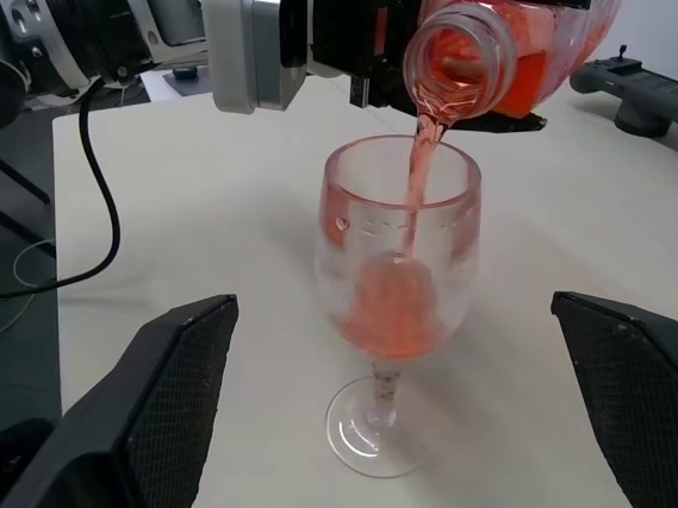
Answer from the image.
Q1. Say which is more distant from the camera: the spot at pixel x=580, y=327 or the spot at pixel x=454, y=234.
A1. the spot at pixel x=454, y=234

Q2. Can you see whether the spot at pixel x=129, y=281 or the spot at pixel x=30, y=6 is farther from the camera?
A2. the spot at pixel x=129, y=281

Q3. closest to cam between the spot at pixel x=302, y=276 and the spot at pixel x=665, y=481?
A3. the spot at pixel x=665, y=481

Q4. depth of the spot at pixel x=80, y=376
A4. 30.2 cm

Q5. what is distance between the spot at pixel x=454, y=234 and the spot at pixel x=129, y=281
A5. 29.1 cm

